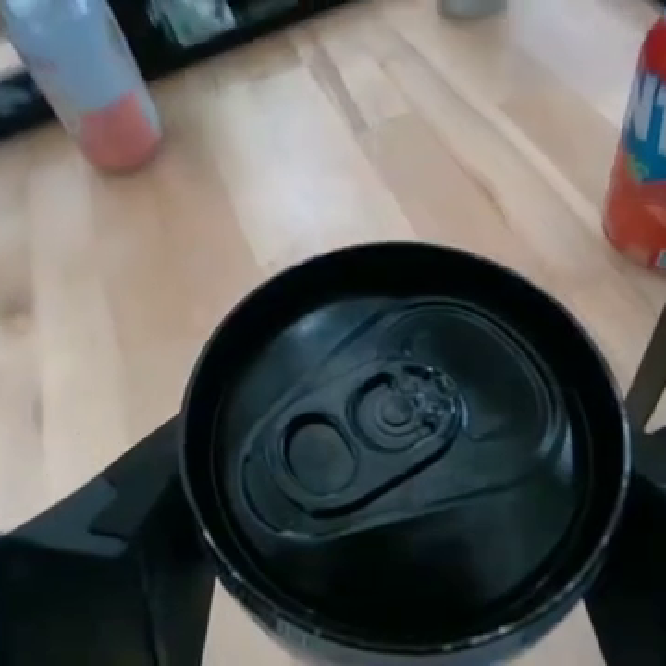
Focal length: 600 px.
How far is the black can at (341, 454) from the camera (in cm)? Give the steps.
Actual span ≈ 5.8 cm
Opposite edges: (184, 454), (628, 454)
Span in the image = 628 − 184 = 444 px
Distance = focal length × actual span / span in the image = 600 × 5.8 / 444 = 7.8 cm
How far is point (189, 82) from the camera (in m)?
0.50
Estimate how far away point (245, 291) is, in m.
0.35
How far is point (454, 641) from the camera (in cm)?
6.7
